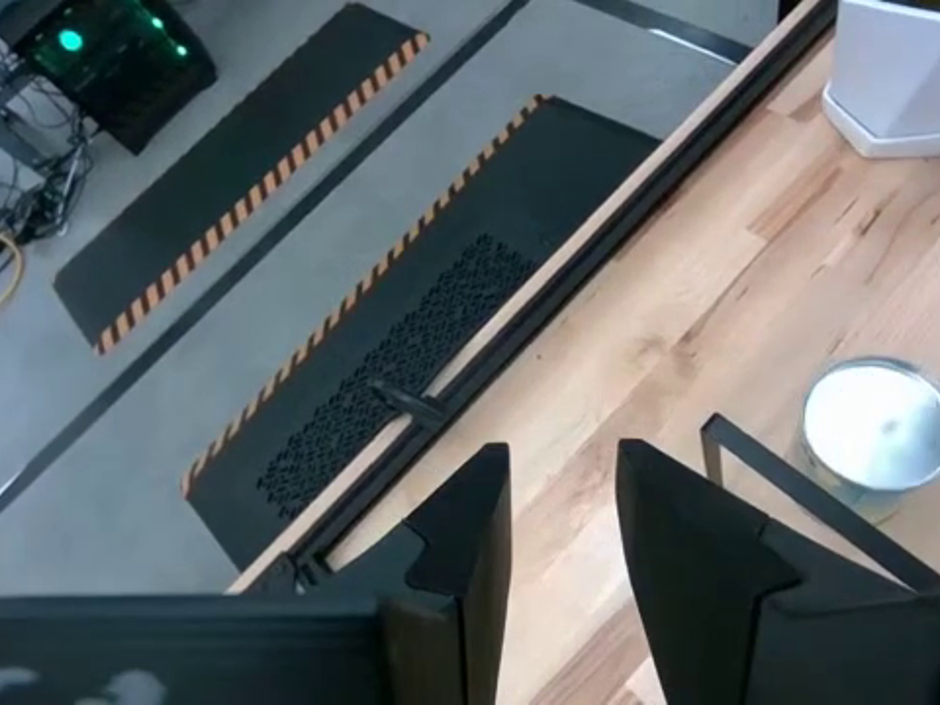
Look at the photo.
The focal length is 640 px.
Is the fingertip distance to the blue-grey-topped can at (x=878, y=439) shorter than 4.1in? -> No.
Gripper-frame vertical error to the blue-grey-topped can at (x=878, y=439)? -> 3.3in down.
